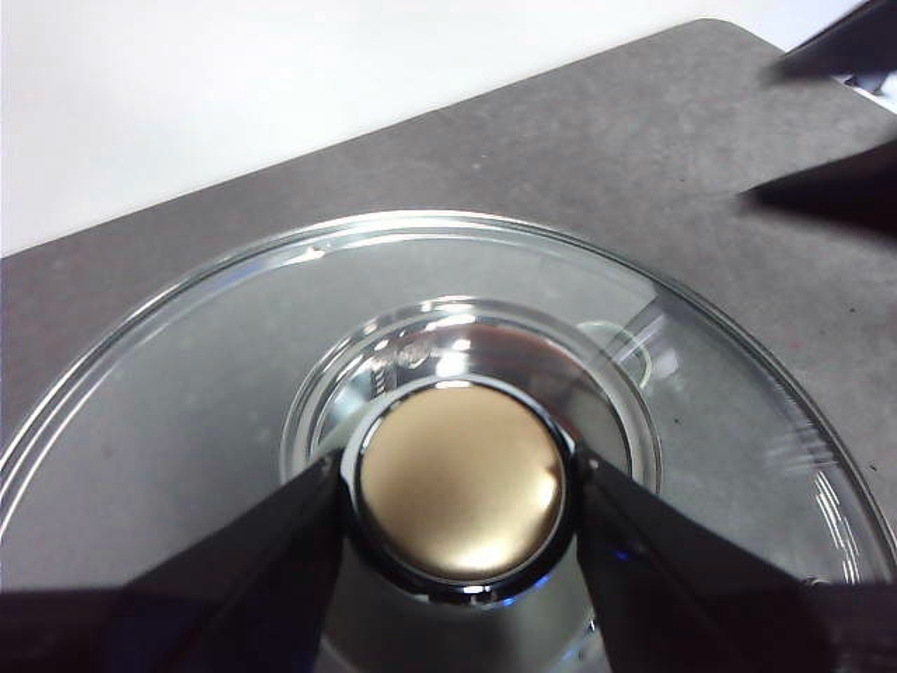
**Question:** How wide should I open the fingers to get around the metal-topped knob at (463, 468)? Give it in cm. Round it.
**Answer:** 3

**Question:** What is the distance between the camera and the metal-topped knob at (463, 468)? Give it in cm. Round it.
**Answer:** 11

